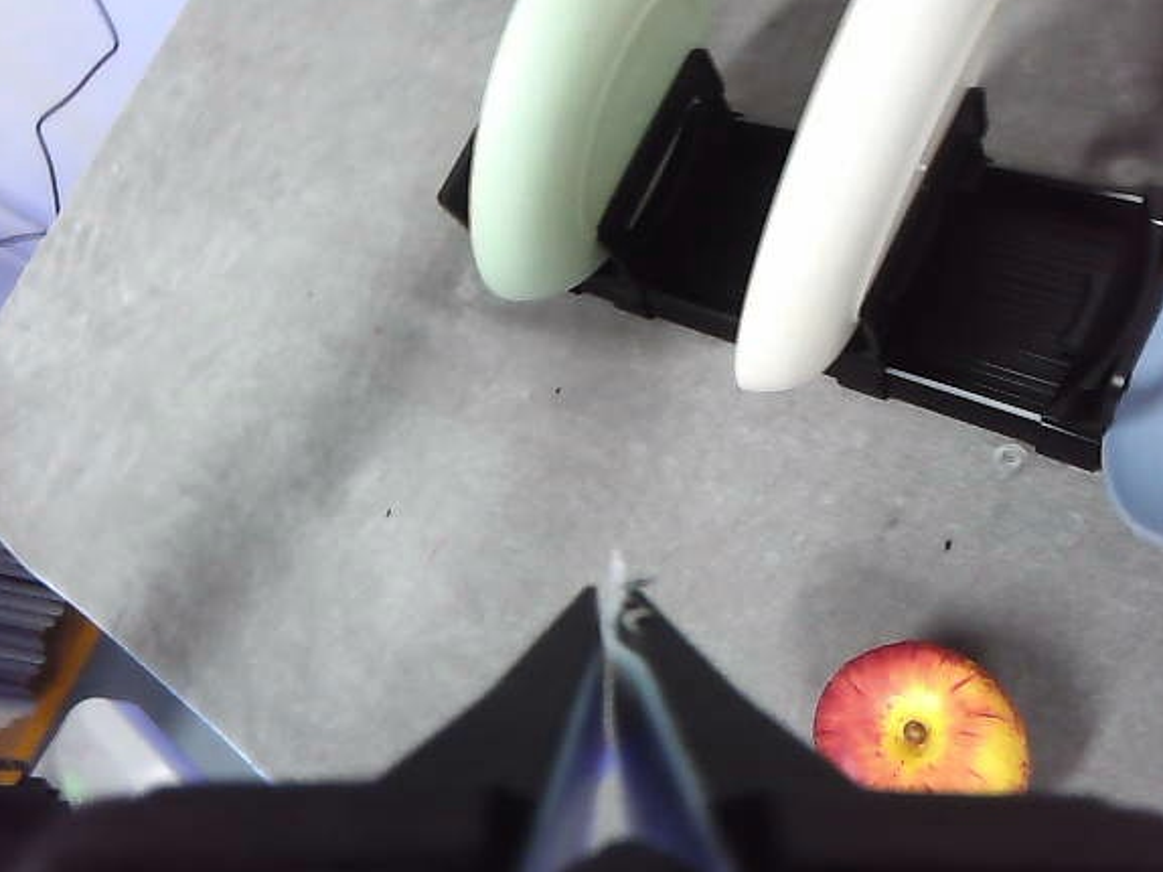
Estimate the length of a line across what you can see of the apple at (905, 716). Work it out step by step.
Real size ≈ 6.7 cm
Edge pixels: (815, 716), (1020, 716)
Size in the image = 1020 − 815 = 205 px
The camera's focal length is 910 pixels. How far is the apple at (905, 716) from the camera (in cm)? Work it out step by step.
Depth = focal length × real size ÷ size in the image = 910 × 6.7 ÷ 205 = 29.7 cm
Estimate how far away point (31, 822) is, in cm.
52.0
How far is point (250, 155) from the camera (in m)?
0.691
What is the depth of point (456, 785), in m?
0.077
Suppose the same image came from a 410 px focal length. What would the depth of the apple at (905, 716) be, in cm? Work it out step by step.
Depth = focal length × real size ÷ size in the image = 410 × 6.7 ÷ 205 = 13.4 cm
